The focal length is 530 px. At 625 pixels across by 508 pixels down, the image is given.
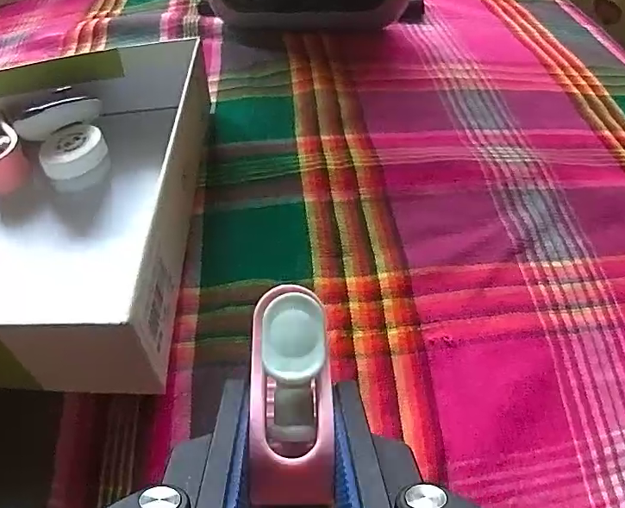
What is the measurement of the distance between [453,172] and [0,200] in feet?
0.617

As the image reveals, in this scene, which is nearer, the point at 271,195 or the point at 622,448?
the point at 622,448

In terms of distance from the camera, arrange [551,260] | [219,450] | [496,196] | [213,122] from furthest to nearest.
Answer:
[213,122], [496,196], [551,260], [219,450]

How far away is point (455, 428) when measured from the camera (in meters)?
0.133

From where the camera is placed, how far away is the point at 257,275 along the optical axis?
6.68 inches

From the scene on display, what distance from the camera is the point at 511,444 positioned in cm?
12.9

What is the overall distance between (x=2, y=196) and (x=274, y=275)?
5.05 inches

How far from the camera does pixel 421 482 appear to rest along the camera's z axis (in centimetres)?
8.4

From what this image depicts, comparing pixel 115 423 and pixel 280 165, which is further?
pixel 280 165

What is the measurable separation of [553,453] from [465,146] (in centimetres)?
13.2

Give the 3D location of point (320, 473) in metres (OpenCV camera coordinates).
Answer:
(0.002, 0.045, 0.102)

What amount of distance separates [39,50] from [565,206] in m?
0.319

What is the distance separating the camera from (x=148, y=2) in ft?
1.119

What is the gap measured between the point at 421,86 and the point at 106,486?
21.6cm

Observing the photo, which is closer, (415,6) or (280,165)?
(280,165)

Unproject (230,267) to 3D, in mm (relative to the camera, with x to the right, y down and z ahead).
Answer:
(-27, 4, 172)

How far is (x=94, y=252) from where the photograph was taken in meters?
0.177

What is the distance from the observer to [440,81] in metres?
0.249

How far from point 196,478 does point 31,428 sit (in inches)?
3.15

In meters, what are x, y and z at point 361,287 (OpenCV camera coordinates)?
(0.015, 0.010, 0.166)

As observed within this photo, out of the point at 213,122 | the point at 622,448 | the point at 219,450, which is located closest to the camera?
the point at 219,450

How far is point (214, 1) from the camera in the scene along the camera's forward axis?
27.3cm

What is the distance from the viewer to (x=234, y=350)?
0.152 metres
